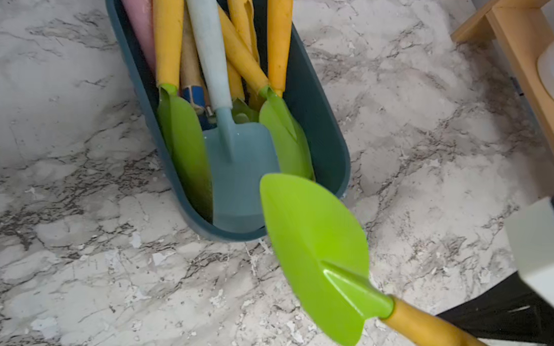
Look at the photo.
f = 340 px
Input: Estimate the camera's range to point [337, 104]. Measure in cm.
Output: 43.3 cm
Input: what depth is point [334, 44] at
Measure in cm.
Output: 46.7 cm
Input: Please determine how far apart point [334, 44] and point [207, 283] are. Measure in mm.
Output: 335 mm
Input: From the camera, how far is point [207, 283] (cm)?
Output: 29.9 cm
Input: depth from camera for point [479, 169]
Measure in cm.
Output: 50.7 cm
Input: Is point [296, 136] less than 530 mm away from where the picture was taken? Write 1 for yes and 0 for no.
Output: 1
